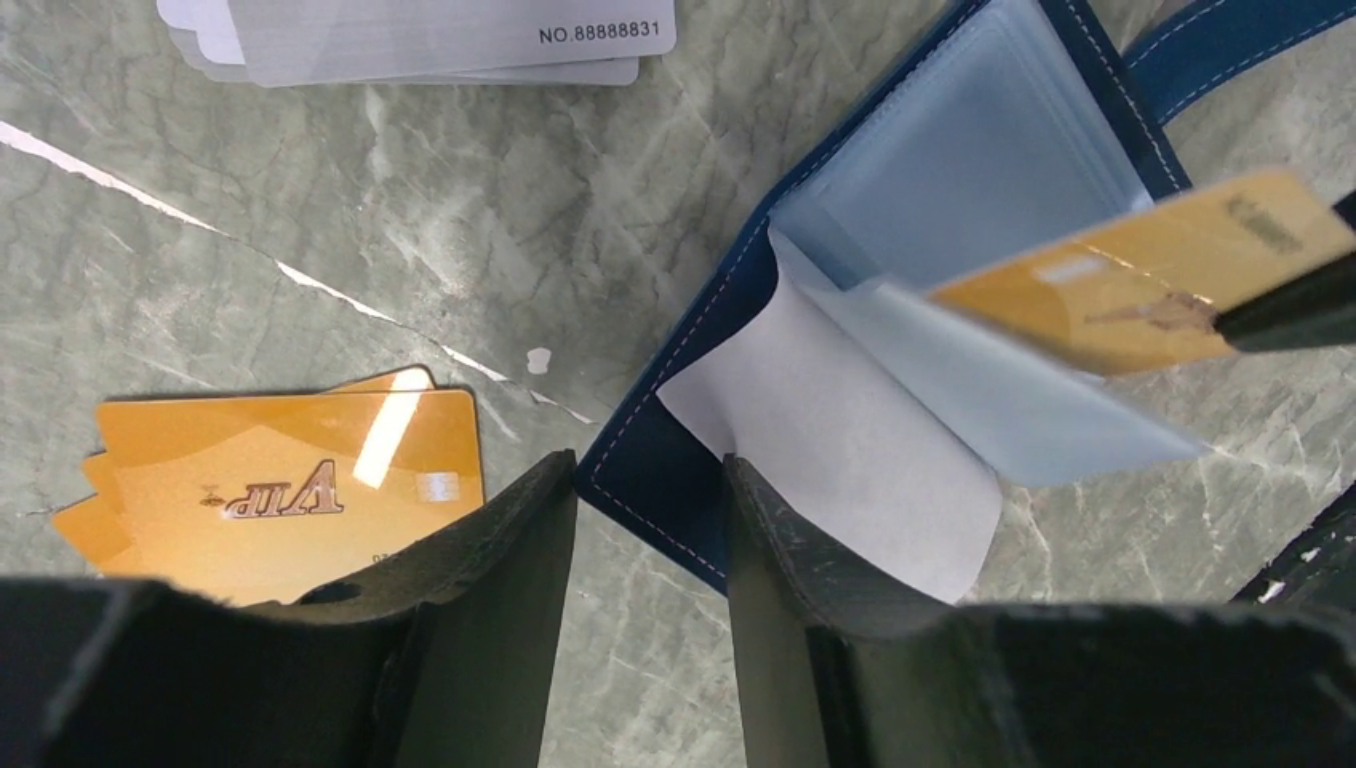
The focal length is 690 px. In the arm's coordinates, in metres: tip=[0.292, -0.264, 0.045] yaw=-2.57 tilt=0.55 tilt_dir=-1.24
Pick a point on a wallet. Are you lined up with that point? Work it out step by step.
Wallet: pixel (888, 407)
Going straight down, the gripper lands at: (648, 469)
Gap right in the image ~ 0.053 m
Gap up in the image ~ 0.011 m
Image right, in the arm's axes = (cos(yaw), sin(yaw)) = (cos(-2.57), sin(-2.57)) = (-0.841, -0.541)
Image up, in the arm's axes = (-sin(yaw), cos(yaw)) = (0.541, -0.841)
Move = gap right * image right + gap up * image up = 0.053 * (-0.841, -0.541) + 0.011 * (0.541, -0.841) = (-0.039, -0.038) m
Goal = tip + move = (0.292, -0.264) + (-0.039, -0.038) = (0.253, -0.302) m
Length of the move = sqrt((-0.039)**2 + (-0.038)**2) = 0.054 m
Lined up (within 0.02 m)? 0.054 >= 0.02, so no
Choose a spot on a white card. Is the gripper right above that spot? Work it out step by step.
White card: pixel (312, 40)
Going straight down, the gripper lands at: (648, 469)
Gap right in the image ~ -0.063 m
Gap up in the image ~ 0.085 m
Image right, in the arm's axes = (cos(yaw), sin(yaw)) = (cos(-2.57), sin(-2.57)) = (-0.841, -0.541)
Image up, in the arm's axes = (-sin(yaw), cos(yaw)) = (0.541, -0.841)
Move = gap right * image right + gap up * image up = -0.063 * (-0.841, -0.541) + 0.085 * (0.541, -0.841) = (0.099, -0.037) m
Goal = tip + move = (0.292, -0.264) + (0.099, -0.037) = (0.391, -0.301) m
Length of the move = sqrt(0.099**2 + (-0.037)**2) = 0.106 m
Lined up (within 0.02 m)? 0.106 >= 0.02, so no
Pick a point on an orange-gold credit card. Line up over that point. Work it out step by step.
Orange-gold credit card: pixel (1113, 296)
Going straight down, the gripper lands at: (648, 469)
Gap right in the image ~ 0.073 m
Gap up in the image ~ 0.043 m
Image right, in the arm's axes = (cos(yaw), sin(yaw)) = (cos(-2.57), sin(-2.57)) = (-0.841, -0.541)
Image up, in the arm's axes = (-sin(yaw), cos(yaw)) = (0.541, -0.841)
Move = gap right * image right + gap up * image up = 0.073 * (-0.841, -0.541) + 0.043 * (0.541, -0.841) = (-0.038, -0.076) m
Goal = tip + move = (0.292, -0.264) + (-0.038, -0.076) = (0.254, -0.340) m
Length of the move = sqrt((-0.038)**2 + (-0.076)**2) = 0.085 m
Lined up before moving (within 0.02 m)? 0.085 >= 0.02, so no
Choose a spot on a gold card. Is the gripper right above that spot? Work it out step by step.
Gold card: pixel (280, 488)
Going straight down, the gripper lands at: (648, 469)
Gap right in the image ~ -0.090 m
Gap up in the image ~ -0.017 m
Image right, in the arm's axes = (cos(yaw), sin(yaw)) = (cos(-2.57), sin(-2.57)) = (-0.841, -0.541)
Image up, in the arm's axes = (-sin(yaw), cos(yaw)) = (0.541, -0.841)
Move = gap right * image right + gap up * image up = -0.090 * (-0.841, -0.541) + (-0.017) * (0.541, -0.841) = (0.066, 0.063) m
Goal = tip + move = (0.292, -0.264) + (0.066, 0.063) = (0.358, -0.201) m
Length of the move = sqrt(0.066**2 + 0.063**2) = 0.091 m
Lined up (within 0.02 m)? 0.091 >= 0.02, so no
